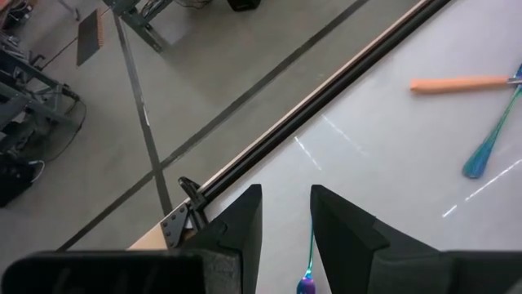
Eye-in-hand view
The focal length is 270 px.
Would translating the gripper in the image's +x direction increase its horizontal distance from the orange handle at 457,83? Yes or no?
no
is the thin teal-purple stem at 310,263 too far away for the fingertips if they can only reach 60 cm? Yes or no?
no
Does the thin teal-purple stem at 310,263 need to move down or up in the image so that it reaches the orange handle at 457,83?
up
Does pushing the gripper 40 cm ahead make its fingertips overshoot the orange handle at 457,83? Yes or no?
yes
